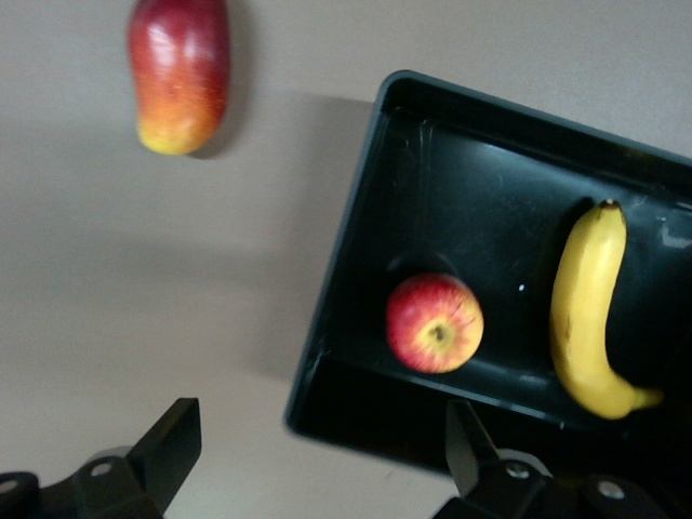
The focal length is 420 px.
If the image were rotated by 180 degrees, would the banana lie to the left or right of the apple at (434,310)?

left

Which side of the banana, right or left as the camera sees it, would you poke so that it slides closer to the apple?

right

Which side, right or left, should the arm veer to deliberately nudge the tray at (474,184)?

right

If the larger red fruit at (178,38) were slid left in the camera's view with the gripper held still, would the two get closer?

no

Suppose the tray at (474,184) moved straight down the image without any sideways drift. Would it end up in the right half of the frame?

yes

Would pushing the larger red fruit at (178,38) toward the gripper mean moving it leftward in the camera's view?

no

